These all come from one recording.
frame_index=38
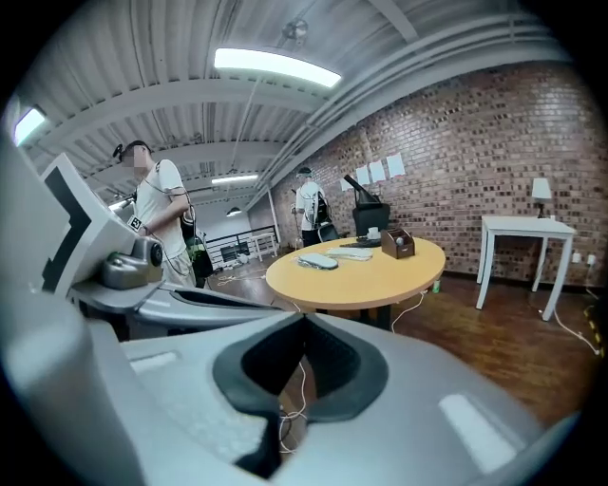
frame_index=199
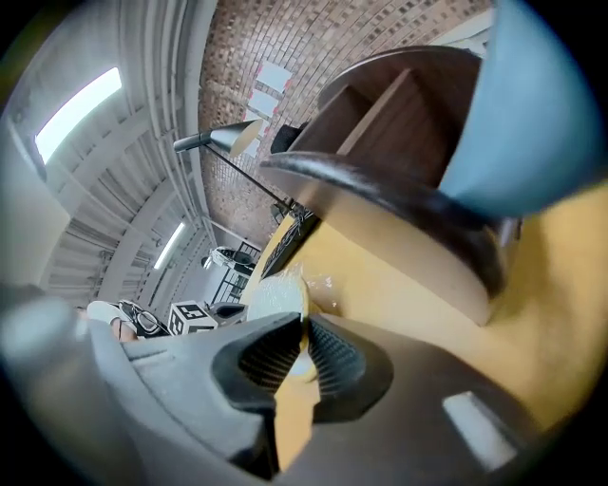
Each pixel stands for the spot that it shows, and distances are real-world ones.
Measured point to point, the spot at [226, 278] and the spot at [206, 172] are 3.12 meters apart.
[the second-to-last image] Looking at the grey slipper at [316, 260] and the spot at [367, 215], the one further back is the spot at [367, 215].
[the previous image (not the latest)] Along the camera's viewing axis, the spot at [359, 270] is 0.58 meters out.
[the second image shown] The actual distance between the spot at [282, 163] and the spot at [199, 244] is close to 5.65 meters.
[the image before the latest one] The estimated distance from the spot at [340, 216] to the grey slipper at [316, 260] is 2.19 meters.
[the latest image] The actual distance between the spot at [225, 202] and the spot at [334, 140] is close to 3.58 meters.
